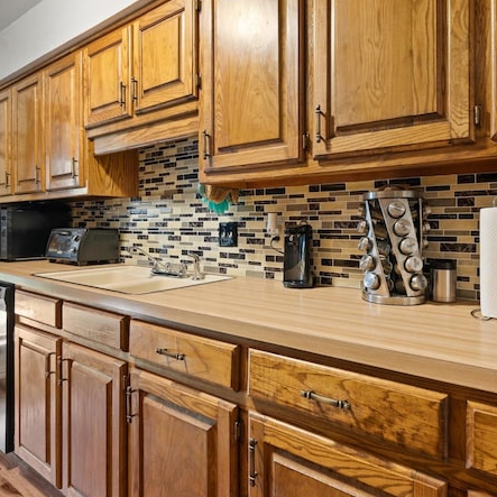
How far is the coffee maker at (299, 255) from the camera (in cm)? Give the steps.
Opposite edges: (298, 224), (297, 288)
True size ≈ 24.5 cm
Size in pixels = √((298 − 297)² + (288 − 224)²) = 64 px
Focal length ≈ 400 px
Depth = focal length × true size / size in pixels = 400 × 24.5 / 64 = 153.1 cm
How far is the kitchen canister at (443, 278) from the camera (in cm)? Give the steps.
Opposite edges: (443, 259), (443, 303)
True size ≈ 13.6 cm
Size in pixels = 303 − 259 = 44 px
Depth = focal length × true size / size in pixels = 400 × 13.6 / 44 = 123.6 cm
